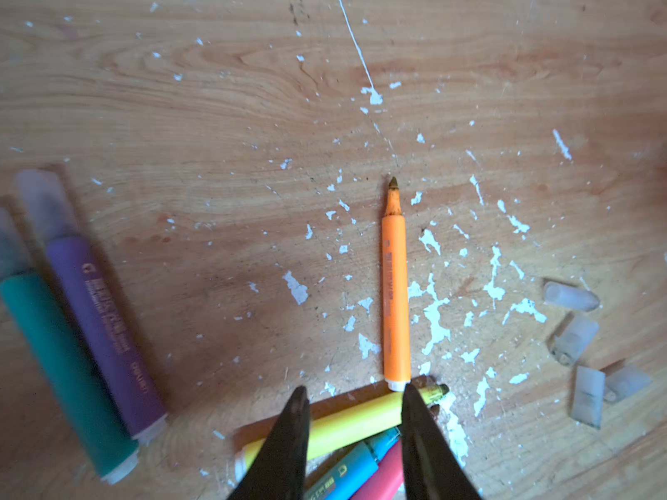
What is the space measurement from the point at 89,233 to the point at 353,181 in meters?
0.15

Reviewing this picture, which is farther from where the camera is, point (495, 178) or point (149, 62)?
point (495, 178)

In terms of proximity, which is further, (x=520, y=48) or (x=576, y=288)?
(x=520, y=48)

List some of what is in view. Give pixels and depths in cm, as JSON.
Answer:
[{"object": "white flecks", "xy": [432, 320], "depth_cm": 18.6}, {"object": "green pen", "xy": [60, 346], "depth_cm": 13.9}]

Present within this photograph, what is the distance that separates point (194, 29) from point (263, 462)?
0.743 ft

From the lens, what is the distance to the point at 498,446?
18.3 cm

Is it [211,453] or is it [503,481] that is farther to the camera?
[503,481]

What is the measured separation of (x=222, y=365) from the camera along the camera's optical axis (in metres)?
0.16

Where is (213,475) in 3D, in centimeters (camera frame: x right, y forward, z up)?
(-6.1, 15.2, -10.8)

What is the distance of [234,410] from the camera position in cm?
15.7

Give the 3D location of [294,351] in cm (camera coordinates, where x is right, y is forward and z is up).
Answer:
(-2.2, 16.7, -5.5)

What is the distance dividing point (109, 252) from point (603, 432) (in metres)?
0.34

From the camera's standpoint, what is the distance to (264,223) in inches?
6.87

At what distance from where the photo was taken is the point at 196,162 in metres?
0.17

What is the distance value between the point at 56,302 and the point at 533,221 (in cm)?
30.7

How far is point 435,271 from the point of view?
0.19 metres

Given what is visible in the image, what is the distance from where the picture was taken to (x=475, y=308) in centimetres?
19.4

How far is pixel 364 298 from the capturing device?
180mm
